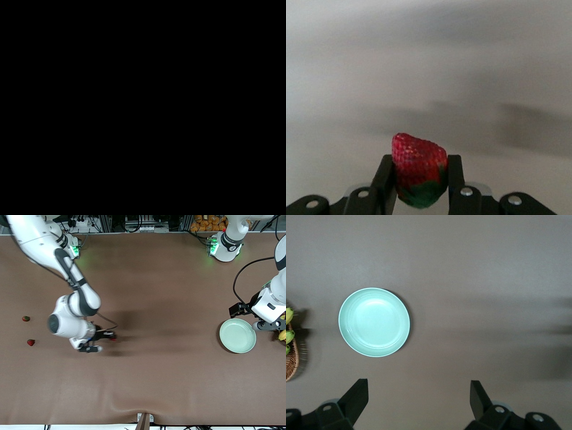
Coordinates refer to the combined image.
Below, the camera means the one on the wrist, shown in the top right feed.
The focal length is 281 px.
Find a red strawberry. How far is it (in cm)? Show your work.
Position in the image: (418, 161)
Edges: (420, 138), (420, 208)
Size in the image = 208 - 138 = 70 px
True size ~ 3.5 cm
Distance = focal length * true size / size in the image = 281 * 3.5 / 70 = 14.1 cm
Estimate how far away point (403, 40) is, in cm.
22.9
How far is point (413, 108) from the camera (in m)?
0.241
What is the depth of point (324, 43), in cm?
26.7
